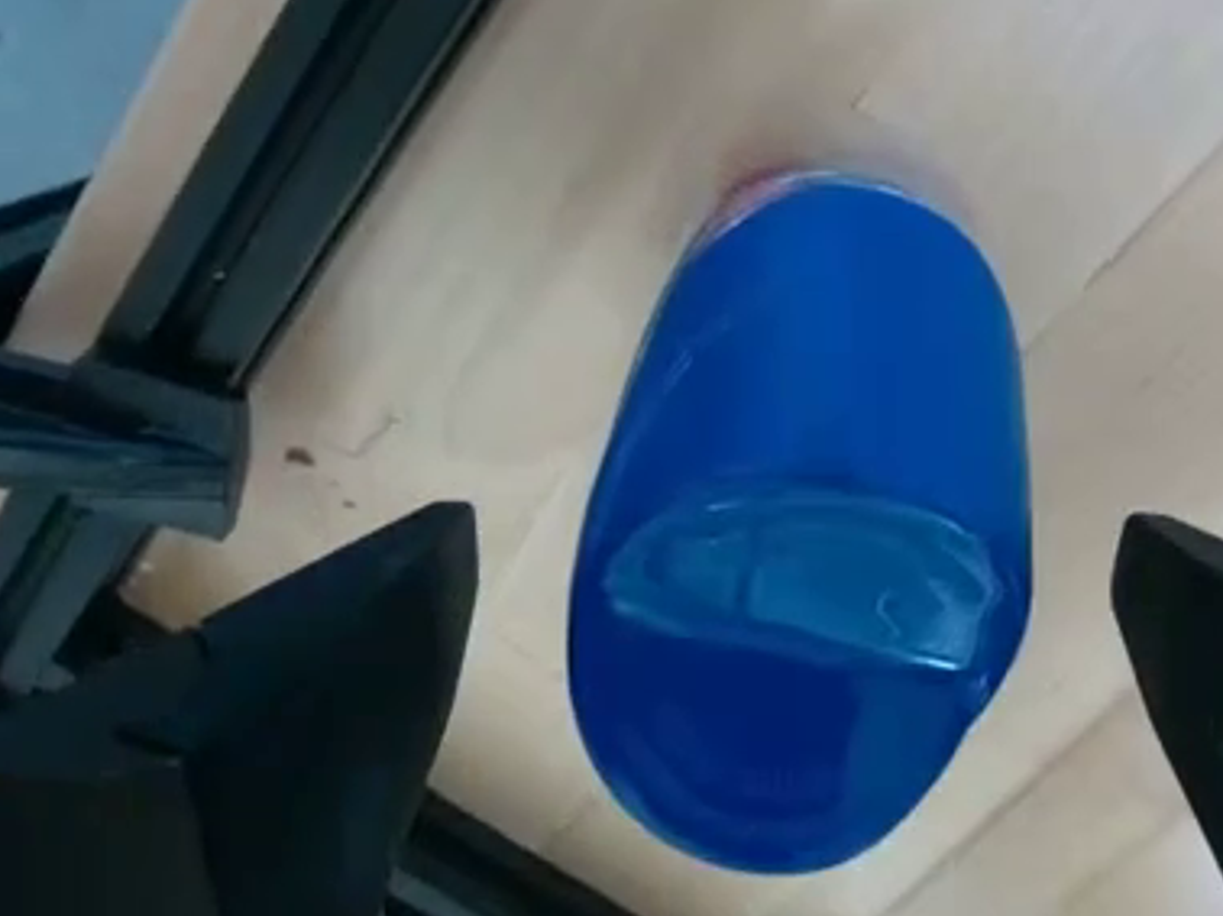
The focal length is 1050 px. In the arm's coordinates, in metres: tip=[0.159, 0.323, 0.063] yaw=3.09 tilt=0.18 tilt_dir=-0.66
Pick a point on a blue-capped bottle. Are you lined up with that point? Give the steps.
Blue-capped bottle: at (800, 555)
Going straight down, the gripper lands at: (803, 558)
Offset right in the picture: about 0.000 m
Offset up in the picture: about 0.011 m
Picture right, in the arm's axes = (cos(yaw), sin(yaw)) = (cos(3.09), sin(3.09)) = (-0.999, 0.052)
Picture up, in the arm's axes = (-sin(yaw), cos(yaw)) = (-0.052, -0.999)
Move = offset right * picture right + offset up * picture up = 0.000 * (-0.999, 0.052) + 0.011 * (-0.052, -0.999) = (-0.001, -0.011) m
Goal = tip + move = (0.159, 0.323) + (-0.001, -0.011) = (0.158, 0.312) m
Distance to move = sqrt((-0.001)^2 + (-0.011)^2) = 0.011 m
Lined up (within 0.02 m)? 0.011 < 0.02, so yes
